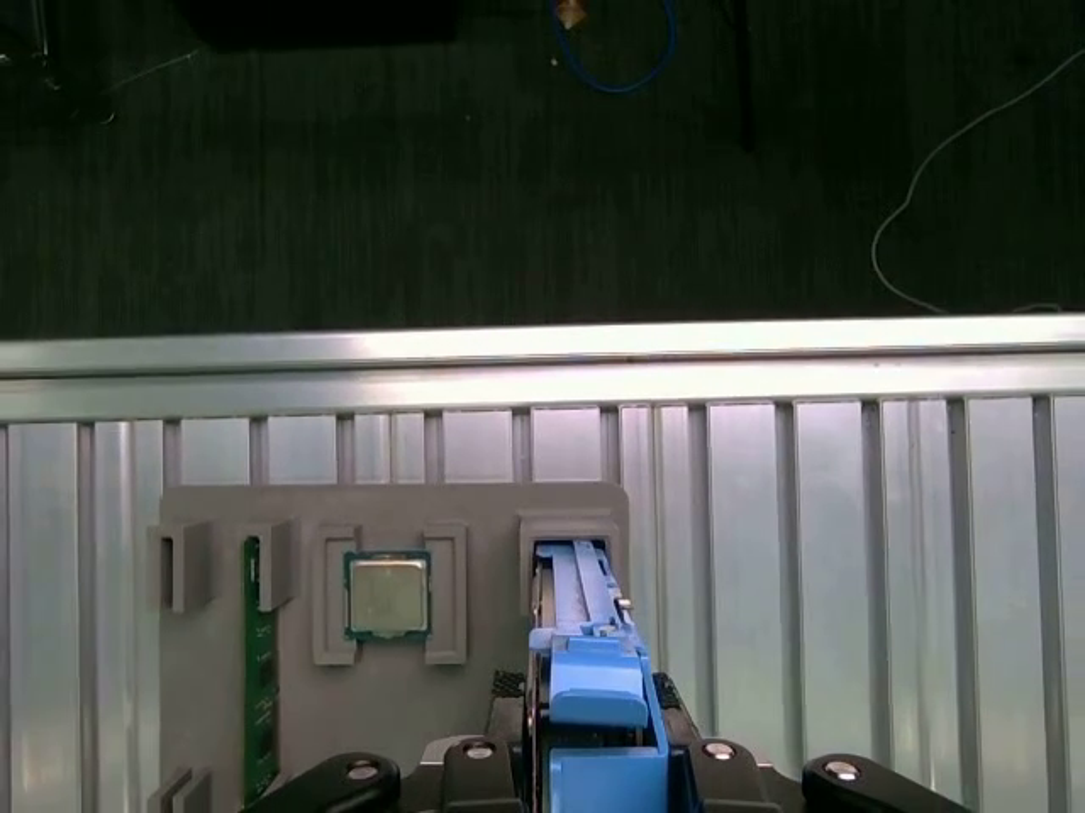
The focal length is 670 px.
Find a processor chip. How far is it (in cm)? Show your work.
Pixel: (385, 583)
Endpoints: (387, 553), (389, 638)
Size in pixels = √((389 - 387)² + (638 - 553)²) = 85 px
True size ≈ 3.5 cm
Depth = focal length × true size / size in pixels = 670 × 3.5 / 85 = 27.6 cm
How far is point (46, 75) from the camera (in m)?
1.007
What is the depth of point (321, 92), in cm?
112.5
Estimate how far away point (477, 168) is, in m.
1.126
